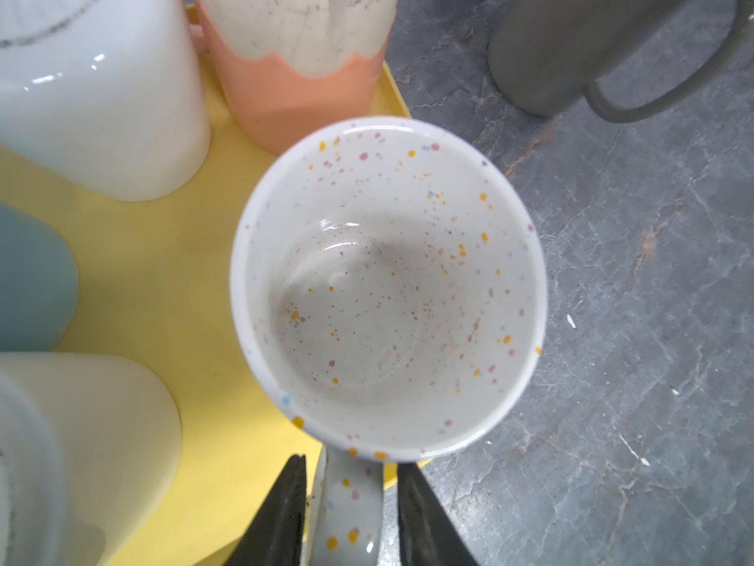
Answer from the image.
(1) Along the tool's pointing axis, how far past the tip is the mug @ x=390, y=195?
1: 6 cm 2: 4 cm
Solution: 1
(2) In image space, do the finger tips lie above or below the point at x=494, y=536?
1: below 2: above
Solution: 2
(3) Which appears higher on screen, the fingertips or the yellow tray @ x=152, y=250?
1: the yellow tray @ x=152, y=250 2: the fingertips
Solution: 1
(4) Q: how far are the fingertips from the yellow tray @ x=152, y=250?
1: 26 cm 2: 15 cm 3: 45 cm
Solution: 2
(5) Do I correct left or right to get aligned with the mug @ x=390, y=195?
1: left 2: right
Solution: 2
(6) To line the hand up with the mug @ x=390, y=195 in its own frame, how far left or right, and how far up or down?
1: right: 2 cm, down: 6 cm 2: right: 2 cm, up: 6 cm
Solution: 2
